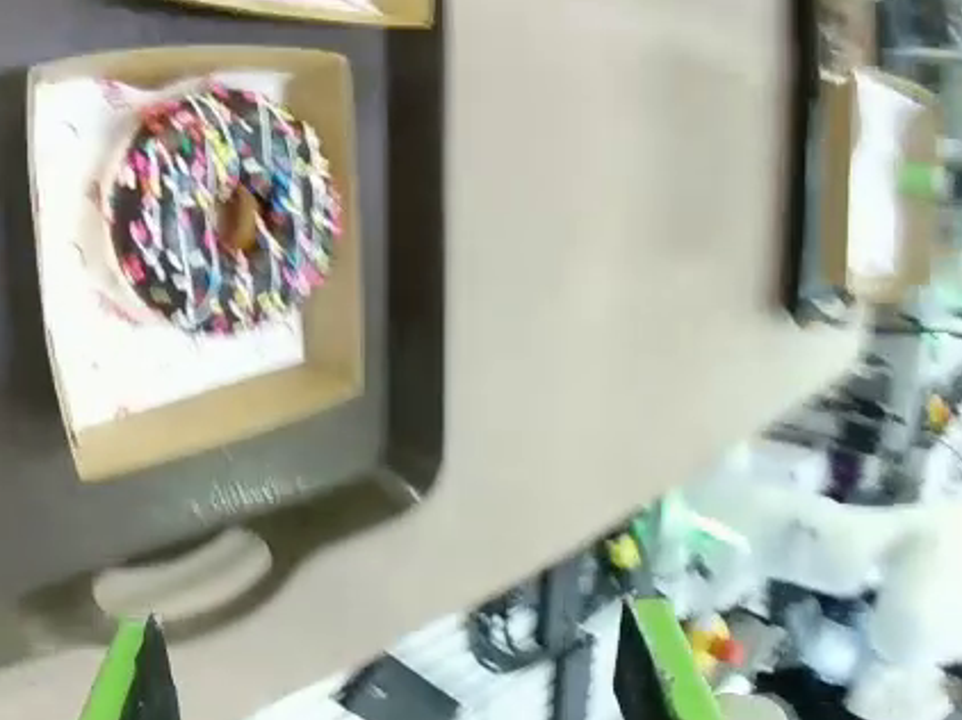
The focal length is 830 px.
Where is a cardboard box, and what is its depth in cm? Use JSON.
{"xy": [233, 413], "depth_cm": 33.0}
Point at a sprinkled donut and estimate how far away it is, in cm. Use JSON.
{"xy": [224, 219], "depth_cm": 29.2}
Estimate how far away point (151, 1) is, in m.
0.290
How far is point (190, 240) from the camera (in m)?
0.279
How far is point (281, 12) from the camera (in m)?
0.294
